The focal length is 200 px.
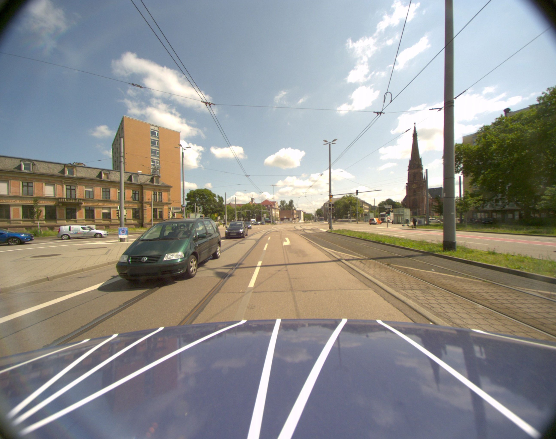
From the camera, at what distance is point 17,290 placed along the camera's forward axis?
5078 mm

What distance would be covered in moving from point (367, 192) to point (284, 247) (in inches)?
925

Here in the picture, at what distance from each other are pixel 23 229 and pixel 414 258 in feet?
188

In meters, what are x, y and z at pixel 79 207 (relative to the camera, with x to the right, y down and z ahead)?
(-40.40, -2.84, 39.45)

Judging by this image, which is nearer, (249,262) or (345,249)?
(249,262)

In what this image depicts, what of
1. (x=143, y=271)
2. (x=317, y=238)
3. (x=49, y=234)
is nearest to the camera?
(x=143, y=271)

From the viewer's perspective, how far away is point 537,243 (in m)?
12.8

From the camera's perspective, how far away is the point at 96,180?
41.0 metres

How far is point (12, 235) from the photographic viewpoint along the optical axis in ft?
56.8

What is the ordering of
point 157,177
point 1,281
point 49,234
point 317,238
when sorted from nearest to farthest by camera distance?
point 1,281, point 317,238, point 49,234, point 157,177

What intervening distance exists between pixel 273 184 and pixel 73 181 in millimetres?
49980

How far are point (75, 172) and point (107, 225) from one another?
11.8 meters

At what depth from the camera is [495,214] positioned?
154 ft

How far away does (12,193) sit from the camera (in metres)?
33.9

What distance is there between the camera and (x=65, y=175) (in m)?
38.1

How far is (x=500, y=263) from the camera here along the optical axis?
6.73 metres

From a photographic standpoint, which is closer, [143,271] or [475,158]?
[143,271]

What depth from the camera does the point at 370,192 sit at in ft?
101

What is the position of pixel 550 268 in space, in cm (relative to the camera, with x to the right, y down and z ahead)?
(820, 142, 591)

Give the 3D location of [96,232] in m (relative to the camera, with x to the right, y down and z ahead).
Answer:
(-21.47, 1.28, 22.96)

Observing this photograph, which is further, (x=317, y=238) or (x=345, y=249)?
(x=317, y=238)

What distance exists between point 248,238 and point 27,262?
42.1ft

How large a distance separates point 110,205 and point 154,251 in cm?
5095
